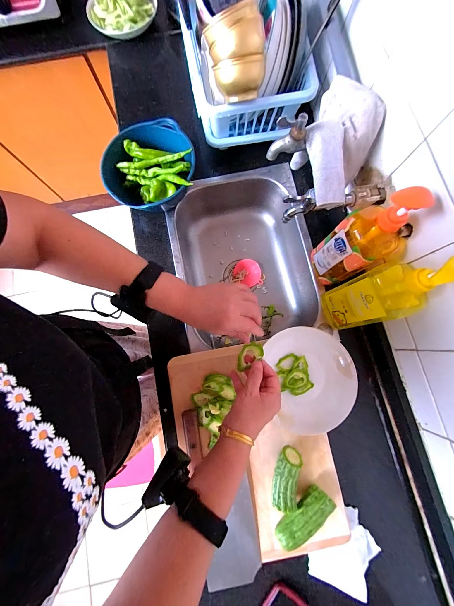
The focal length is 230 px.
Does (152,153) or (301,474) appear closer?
(301,474)

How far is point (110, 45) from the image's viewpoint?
741 millimetres

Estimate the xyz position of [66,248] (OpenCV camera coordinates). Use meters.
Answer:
(-0.198, -0.068, 0.286)

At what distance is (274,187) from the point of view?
63.0cm

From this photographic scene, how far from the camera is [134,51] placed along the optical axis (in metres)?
0.761

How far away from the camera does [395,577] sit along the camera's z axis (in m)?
0.471

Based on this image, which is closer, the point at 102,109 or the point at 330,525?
the point at 330,525

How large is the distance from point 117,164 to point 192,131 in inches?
10.27

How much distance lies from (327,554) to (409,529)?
18.9 centimetres

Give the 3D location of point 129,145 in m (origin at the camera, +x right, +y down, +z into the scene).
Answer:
(-0.230, -0.372, 0.550)

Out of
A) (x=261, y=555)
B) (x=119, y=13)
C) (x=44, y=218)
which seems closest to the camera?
(x=44, y=218)

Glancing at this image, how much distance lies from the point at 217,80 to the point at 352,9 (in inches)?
10.59

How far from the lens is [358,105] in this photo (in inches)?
15.16

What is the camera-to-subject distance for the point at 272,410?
13.66 inches

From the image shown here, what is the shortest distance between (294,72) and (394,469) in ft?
2.907

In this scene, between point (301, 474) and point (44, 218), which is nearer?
point (44, 218)

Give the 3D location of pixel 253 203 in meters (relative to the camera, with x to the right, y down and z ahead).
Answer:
(0.078, -0.297, 0.692)

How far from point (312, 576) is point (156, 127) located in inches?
39.18

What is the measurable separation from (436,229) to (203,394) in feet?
1.611

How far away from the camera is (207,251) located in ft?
2.398

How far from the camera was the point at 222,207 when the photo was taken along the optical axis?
698mm

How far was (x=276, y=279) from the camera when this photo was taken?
2.359 feet

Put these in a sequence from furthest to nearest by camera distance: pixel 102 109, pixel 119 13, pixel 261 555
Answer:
pixel 102 109 → pixel 119 13 → pixel 261 555
